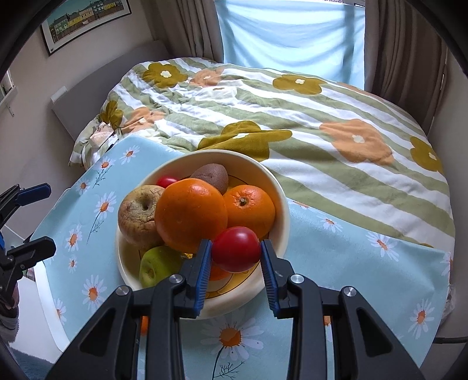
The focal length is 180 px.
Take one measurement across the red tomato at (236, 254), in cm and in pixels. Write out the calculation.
Actual size ≈ 3.1 cm
Edges: (236, 226), (236, 272)
Size in the image = 272 − 226 = 46 px
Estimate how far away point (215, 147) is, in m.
0.538
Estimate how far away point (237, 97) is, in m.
0.729
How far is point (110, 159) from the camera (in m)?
0.335
